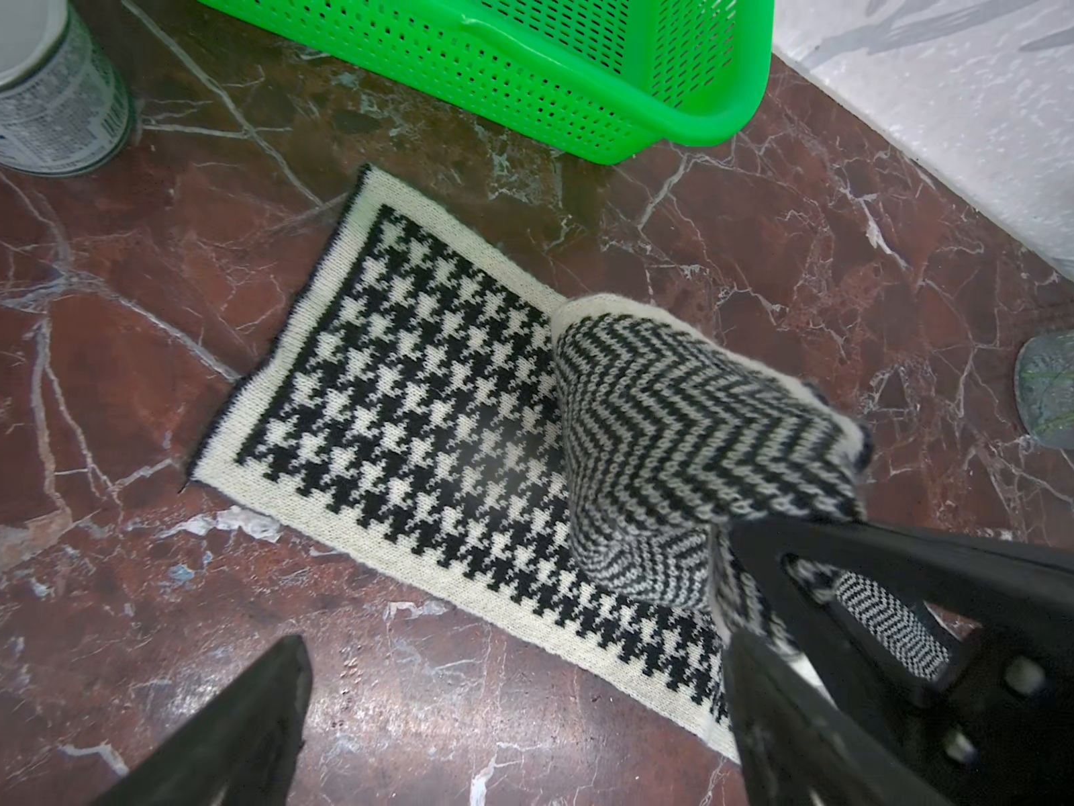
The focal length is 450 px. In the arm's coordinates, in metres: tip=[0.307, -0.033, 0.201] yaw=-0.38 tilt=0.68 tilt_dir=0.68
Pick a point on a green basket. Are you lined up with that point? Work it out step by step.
Green basket: pixel (601, 76)
Where the gripper would land if lowered vertically: (402, 526)
Offset right in the image ≈ 0.079 m
Offset up in the image ≈ 0.214 m
Image right, in the arm's axes = (cos(yaw), sin(yaw)) = (cos(-0.38), sin(-0.38)) = (0.929, -0.371)
Image up, in the arm's axes = (-sin(yaw), cos(yaw)) = (0.371, 0.929)
Move = offset right × image right + offset up × image up = 0.079 × (0.929, -0.371) + 0.214 × (0.371, 0.929) = (0.153, 0.169) m
New position = tip + move = (0.307, -0.033) + (0.153, 0.169) = (0.460, 0.136) m
Length of the move = √(0.153² + 0.169²) = 0.228 m
Lined up (within 0.02 m)? 0.228 ≥ 0.02, so no
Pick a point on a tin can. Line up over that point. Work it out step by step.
Tin can: pixel (2, 65)
Where the gripper would land if lowered vertically: (402, 526)
Offset right in the image ≈ -0.163 m
Offset up in the image ≈ 0.181 m
Image right, in the arm's axes = (cos(yaw), sin(yaw)) = (cos(-0.38), sin(-0.38)) = (0.929, -0.371)
Image up, in the arm's axes = (-sin(yaw), cos(yaw)) = (0.371, 0.929)
Move = offset right × image right + offset up × image up = -0.163 × (0.929, -0.371) + 0.181 × (0.371, 0.929) = (-0.084, 0.229) m
New position = tip + move = (0.307, -0.033) + (-0.084, 0.229) = (0.223, 0.196) m
Length of the move = √((-0.084)² + 0.229²) = 0.244 m
Already lined up (within 0.02 m)? 0.244 ≥ 0.02, so no
